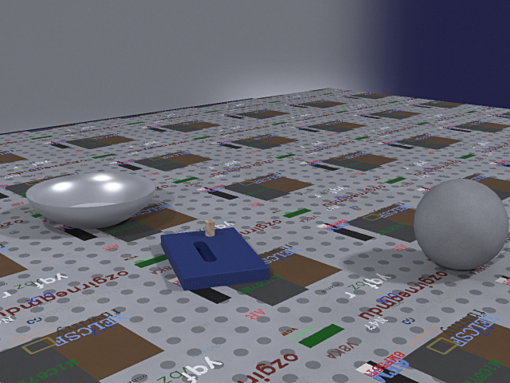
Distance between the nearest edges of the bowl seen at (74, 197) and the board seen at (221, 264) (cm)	4.5 cm
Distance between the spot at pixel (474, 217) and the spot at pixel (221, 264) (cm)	17.9 cm
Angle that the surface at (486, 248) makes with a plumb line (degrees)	13°
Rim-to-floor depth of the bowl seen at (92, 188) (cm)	2.4 cm
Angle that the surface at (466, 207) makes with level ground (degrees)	50°
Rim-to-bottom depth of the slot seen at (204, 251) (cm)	0.7 cm
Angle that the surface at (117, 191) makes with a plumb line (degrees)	49°
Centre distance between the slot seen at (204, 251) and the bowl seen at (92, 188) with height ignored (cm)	15.1 cm
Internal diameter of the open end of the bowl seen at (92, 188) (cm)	11.1 cm
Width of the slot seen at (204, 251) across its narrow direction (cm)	1.0 cm
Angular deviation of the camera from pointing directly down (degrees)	74°
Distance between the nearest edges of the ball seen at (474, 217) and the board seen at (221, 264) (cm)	11.2 cm
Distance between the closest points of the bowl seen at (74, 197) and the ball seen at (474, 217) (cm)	22.7 cm
